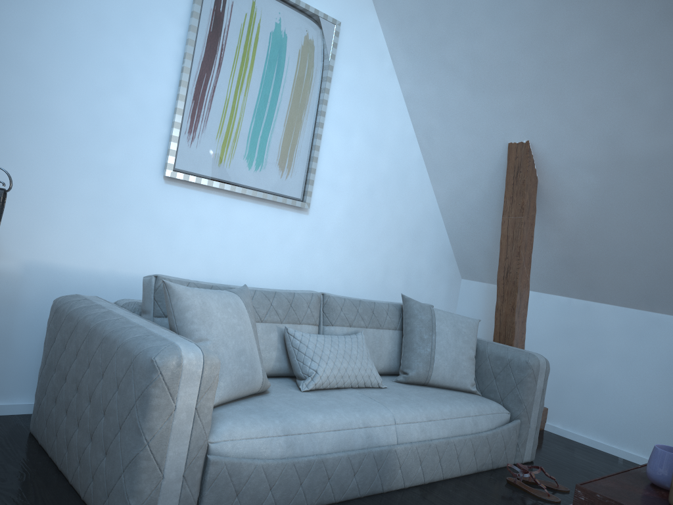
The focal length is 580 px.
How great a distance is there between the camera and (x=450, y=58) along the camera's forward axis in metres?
3.68

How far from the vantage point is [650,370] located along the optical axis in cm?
367

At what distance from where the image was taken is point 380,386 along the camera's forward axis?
294 centimetres

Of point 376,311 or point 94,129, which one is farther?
point 376,311

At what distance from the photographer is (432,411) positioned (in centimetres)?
278

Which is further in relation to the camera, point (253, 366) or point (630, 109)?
point (630, 109)

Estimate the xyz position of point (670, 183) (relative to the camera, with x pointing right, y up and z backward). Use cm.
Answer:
(181, 37, -316)

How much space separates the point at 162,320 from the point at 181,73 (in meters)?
1.34

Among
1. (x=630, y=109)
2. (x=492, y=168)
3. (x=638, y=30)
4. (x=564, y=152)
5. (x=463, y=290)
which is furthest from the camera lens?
(x=463, y=290)

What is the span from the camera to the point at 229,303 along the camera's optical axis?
236cm

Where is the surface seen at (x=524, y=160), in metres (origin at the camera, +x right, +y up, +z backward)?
(1.18, 0.58, -3.64)

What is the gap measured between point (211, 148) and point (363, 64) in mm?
1295

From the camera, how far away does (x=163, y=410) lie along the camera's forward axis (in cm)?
176

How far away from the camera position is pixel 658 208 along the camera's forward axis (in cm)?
328

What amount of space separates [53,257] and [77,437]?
1010 mm

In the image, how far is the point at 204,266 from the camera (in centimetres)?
324

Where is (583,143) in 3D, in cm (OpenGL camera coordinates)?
(143, 63, -338)

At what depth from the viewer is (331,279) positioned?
12.7ft

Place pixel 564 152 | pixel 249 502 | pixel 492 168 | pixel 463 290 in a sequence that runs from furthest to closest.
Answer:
pixel 463 290
pixel 492 168
pixel 564 152
pixel 249 502

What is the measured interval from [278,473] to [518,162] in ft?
8.18

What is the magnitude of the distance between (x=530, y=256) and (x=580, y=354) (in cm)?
83

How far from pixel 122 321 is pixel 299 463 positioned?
83cm

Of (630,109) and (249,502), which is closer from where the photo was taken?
(249,502)
